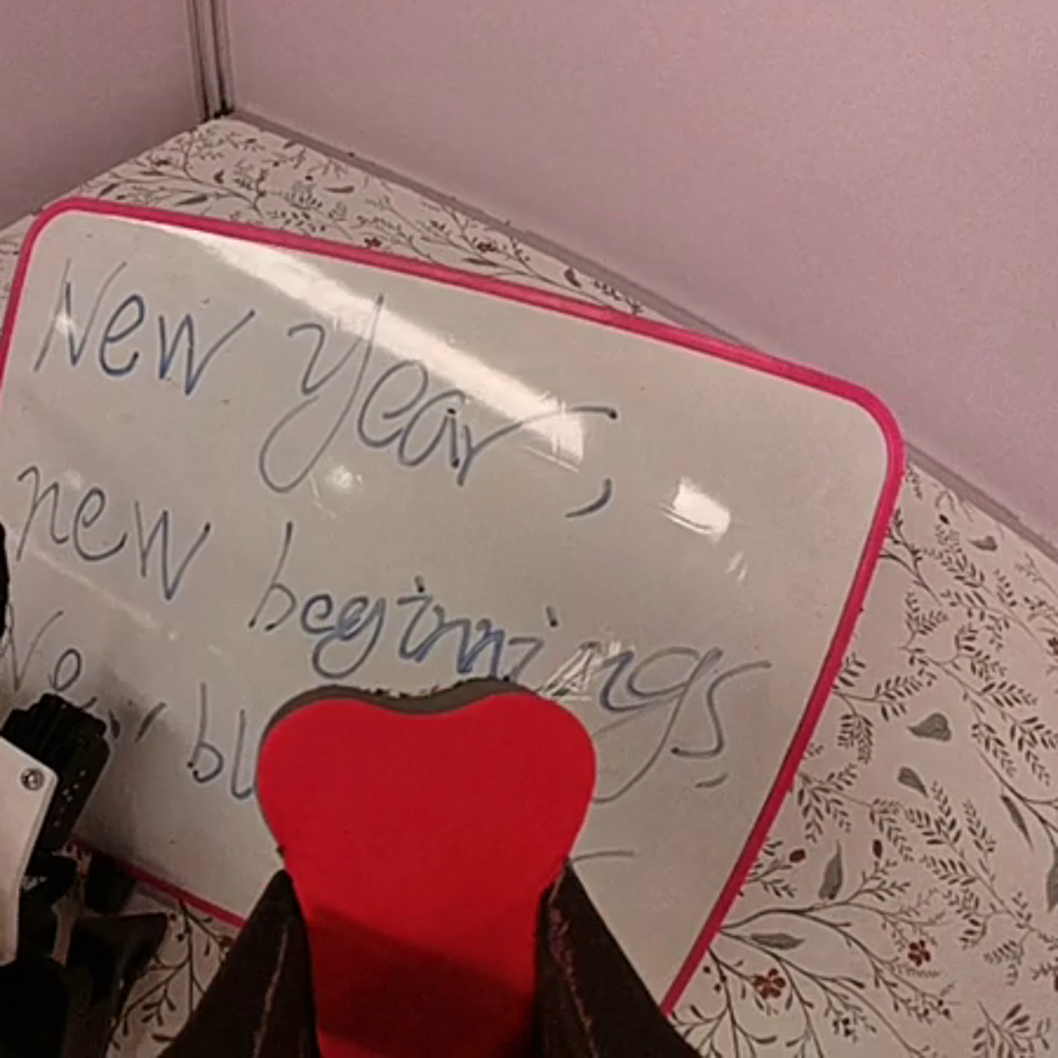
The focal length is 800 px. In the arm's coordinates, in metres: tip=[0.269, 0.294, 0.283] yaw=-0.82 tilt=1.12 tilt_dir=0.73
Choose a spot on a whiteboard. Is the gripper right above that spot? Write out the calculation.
Whiteboard: pixel (285, 464)
Going straight down, the gripper lands at: (423, 899)
Gap right in the picture ≈ -0.042 m
Gap up in the picture ≈ 0.165 m
Picture right, in the arm's axes = (cos(yaw), sin(yaw)) = (cos(-0.82), sin(-0.82)) = (0.682, -0.731)
Picture up, in the arm's axes = (-sin(yaw), cos(yaw)) = (0.731, 0.682)
Move = gap right * picture right + gap up * picture up = -0.042 * (0.682, -0.731) + 0.165 * (0.731, 0.682) = (0.092, 0.143) m
Goal = tip + move = (0.269, 0.294) + (0.092, 0.143) = (0.361, 0.437) m
Length of the move = sqrt(0.092^2 + 0.143^2) = 0.170 m
Lined up (within 0.02 m)? 0.170 >= 0.02, so no
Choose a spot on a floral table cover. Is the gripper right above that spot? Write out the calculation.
Floral table cover: pixel (955, 887)
Going straight down, the gripper lands at: (423, 899)
Gap right in the picture ≈ 0.298 m
Gap up in the picture ≈ 0.017 m
Picture right, in the arm's axes = (cos(yaw), sin(yaw)) = (cos(-0.82), sin(-0.82)) = (0.682, -0.731)
Picture up, in the arm's axes = (-sin(yaw), cos(yaw)) = (0.731, 0.682)
Move = gap right * picture right + gap up * picture up = 0.298 * (0.682, -0.731) + 0.017 * (0.731, 0.682) = (0.216, -0.206) m
Goal = tip + move = (0.269, 0.294) + (0.216, -0.206) = (0.485, 0.088) m
Length of the move = sqrt(0.216^2 + (-0.206)^2) = 0.298 m
Lined up (within 0.02 m)? 0.298 >= 0.02, so no
